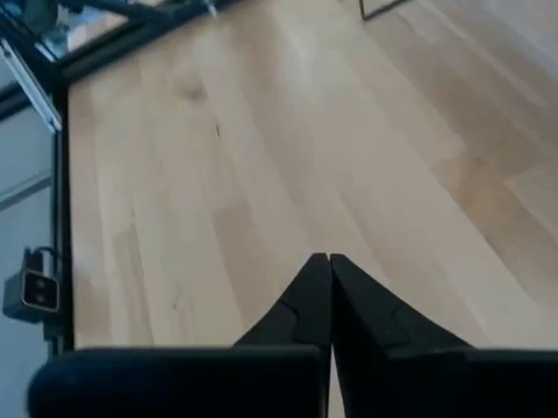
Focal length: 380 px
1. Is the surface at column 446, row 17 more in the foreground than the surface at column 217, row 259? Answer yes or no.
no
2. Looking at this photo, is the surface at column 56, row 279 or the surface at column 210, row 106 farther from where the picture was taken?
the surface at column 210, row 106
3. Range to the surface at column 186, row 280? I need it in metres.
0.411 m
